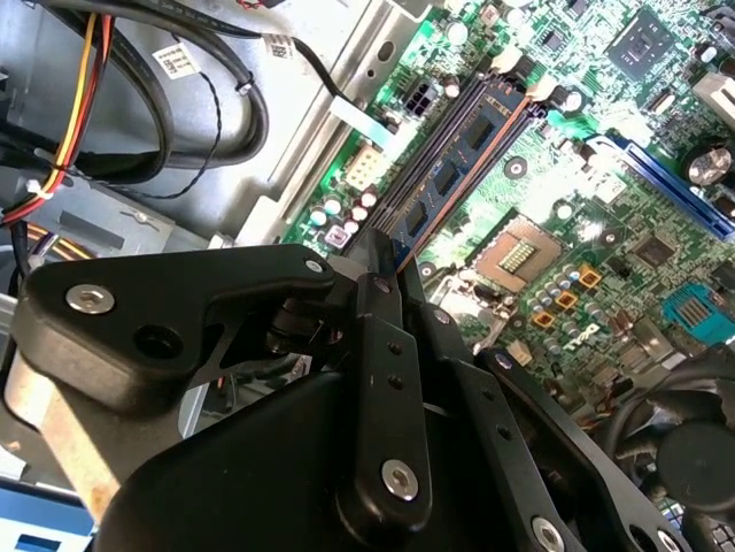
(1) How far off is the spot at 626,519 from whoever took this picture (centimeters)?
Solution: 8.0 cm
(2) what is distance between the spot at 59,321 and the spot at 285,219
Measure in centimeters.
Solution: 19.3 cm
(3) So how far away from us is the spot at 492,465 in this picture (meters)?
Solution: 0.073 m
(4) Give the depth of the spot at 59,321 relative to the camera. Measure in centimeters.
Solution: 6.3 cm
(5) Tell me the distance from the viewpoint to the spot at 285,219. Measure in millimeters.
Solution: 252 mm
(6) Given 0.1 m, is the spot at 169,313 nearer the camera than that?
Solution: yep
